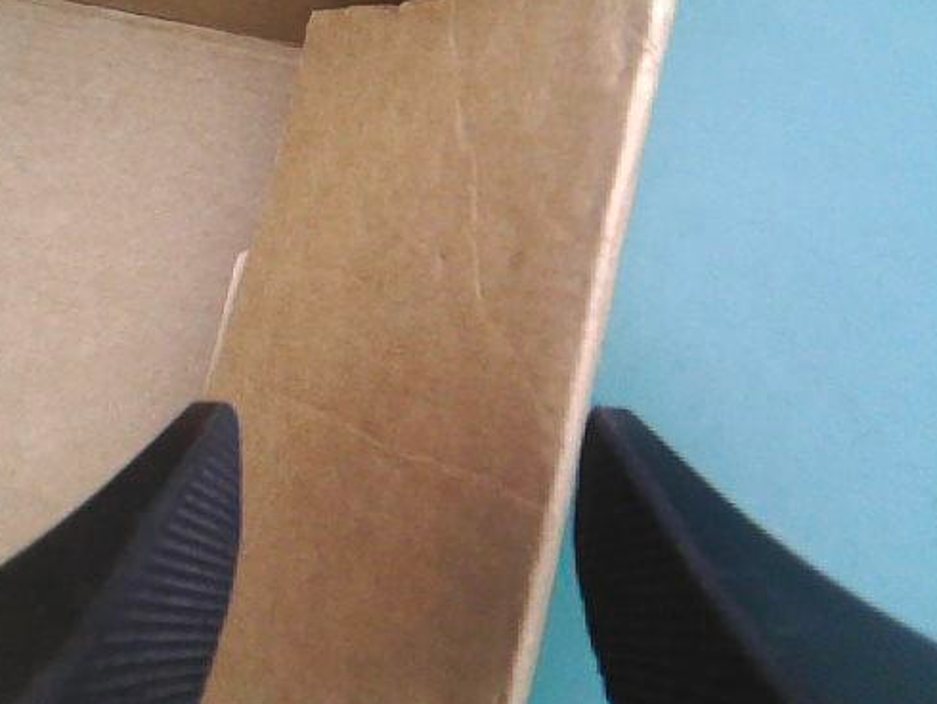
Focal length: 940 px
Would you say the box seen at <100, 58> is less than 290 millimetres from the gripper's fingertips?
Yes.

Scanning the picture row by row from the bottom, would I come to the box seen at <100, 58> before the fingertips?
No.

